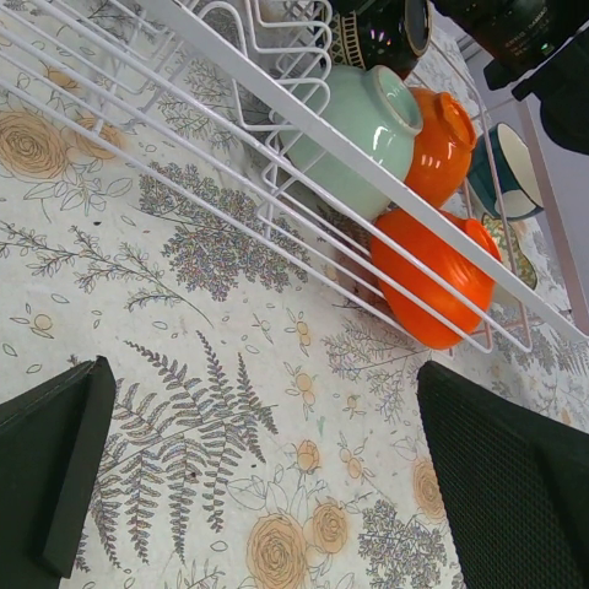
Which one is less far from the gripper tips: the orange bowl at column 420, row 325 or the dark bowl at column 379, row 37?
The orange bowl.
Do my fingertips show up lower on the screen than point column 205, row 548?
No.
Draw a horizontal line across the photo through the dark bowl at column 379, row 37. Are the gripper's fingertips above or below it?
Below.
